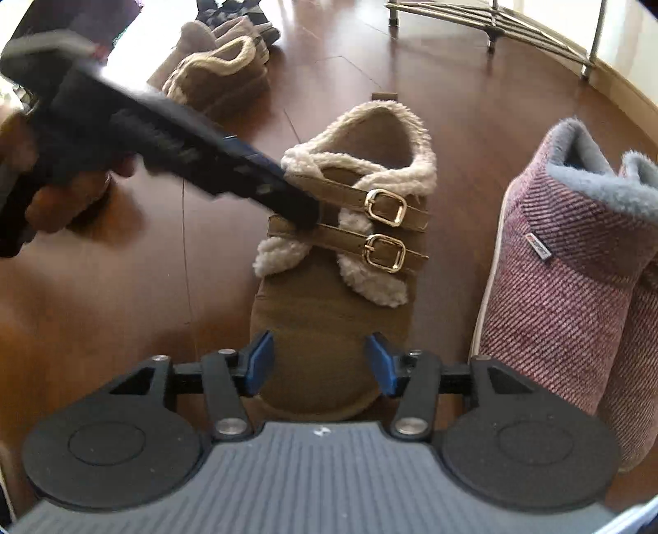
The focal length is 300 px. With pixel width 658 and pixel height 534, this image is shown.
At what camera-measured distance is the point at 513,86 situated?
0.38m

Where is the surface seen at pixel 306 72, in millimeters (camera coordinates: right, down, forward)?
(-29, -316, 429)

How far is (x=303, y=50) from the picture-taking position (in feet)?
1.59

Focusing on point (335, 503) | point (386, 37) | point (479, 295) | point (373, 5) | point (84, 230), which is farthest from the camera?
point (373, 5)

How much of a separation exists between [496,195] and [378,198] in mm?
191

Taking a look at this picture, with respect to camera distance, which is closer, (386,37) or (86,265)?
(86,265)

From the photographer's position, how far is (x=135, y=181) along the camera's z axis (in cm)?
33.5

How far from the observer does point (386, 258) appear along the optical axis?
150 mm

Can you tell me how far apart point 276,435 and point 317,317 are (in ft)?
0.34

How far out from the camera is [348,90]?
38.3 centimetres

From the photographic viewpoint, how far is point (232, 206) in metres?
0.29

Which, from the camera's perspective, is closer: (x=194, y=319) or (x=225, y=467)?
(x=225, y=467)

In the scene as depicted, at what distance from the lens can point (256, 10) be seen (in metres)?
0.45

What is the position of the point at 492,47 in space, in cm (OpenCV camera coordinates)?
(35.0, -46.4, 45.7)

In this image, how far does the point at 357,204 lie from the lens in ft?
0.49

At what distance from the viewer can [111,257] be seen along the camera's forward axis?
28.0 centimetres

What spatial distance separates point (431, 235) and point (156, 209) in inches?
10.95

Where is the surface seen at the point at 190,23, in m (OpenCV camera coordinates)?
(-0.198, -0.369, 0.325)

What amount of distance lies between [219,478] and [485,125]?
420 millimetres

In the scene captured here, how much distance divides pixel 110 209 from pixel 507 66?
2.252 feet

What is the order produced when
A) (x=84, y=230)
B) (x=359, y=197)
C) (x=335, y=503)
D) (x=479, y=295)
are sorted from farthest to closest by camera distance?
(x=84, y=230) > (x=479, y=295) > (x=359, y=197) > (x=335, y=503)

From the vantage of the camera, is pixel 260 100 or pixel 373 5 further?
pixel 373 5

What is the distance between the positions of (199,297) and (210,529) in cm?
23.0
